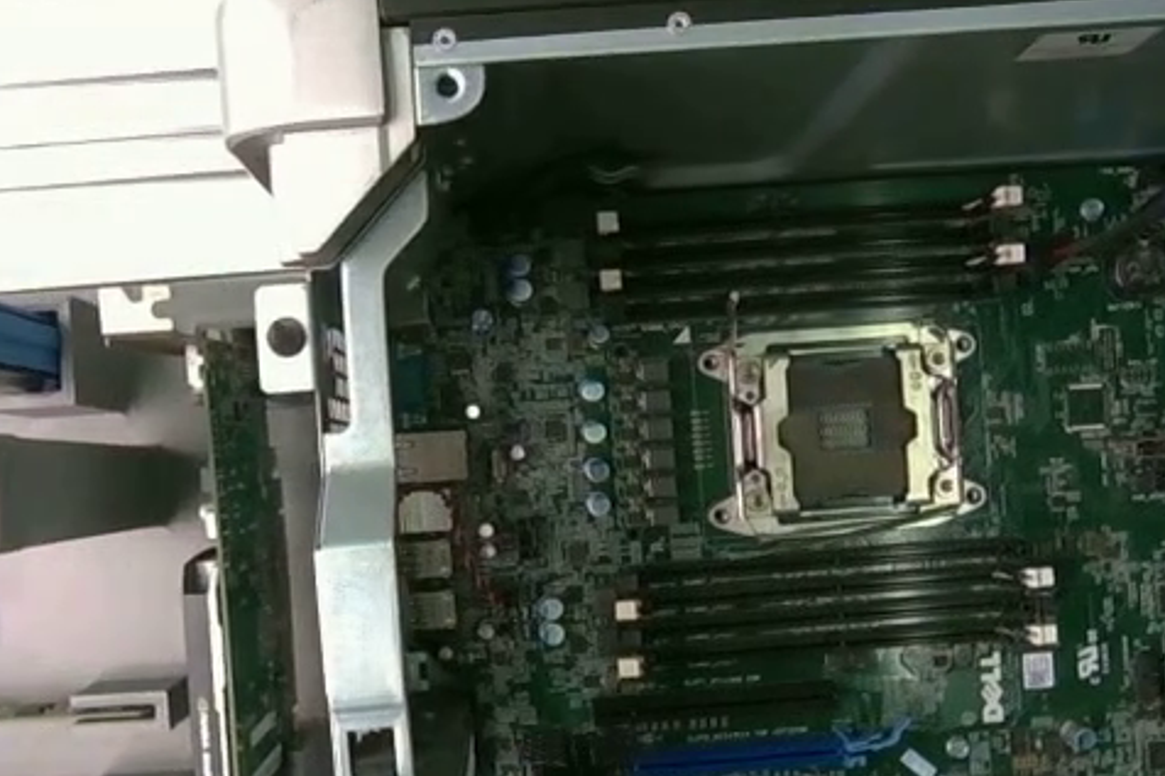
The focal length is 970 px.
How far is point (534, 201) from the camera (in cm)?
34.8
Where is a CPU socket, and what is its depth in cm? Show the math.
Pixel: (845, 410)
Edges: (732, 437), (957, 423)
Apparent span = sqrt((957 - 732)**2 + (437 - 423)**2) = 225 px
Real span ~ 8.3 cm
Distance from the camera = focal length * real span / apparent span = 970 * 8.3 / 225 = 35.8 cm
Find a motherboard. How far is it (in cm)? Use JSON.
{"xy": [811, 493], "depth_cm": 35.1}
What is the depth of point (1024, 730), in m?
0.356
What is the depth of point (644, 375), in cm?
34.7
